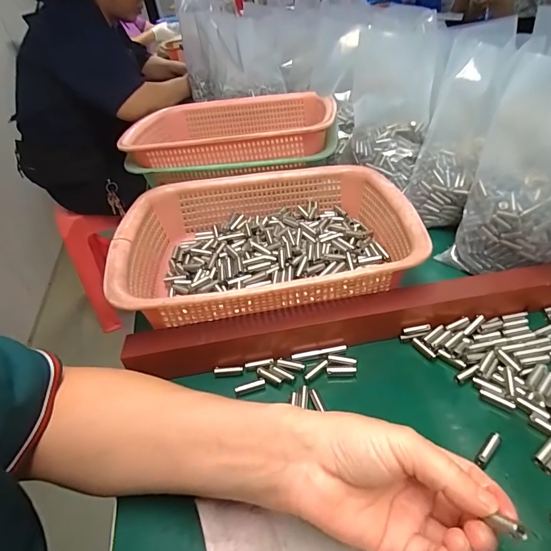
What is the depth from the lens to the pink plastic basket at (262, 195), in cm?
41.5
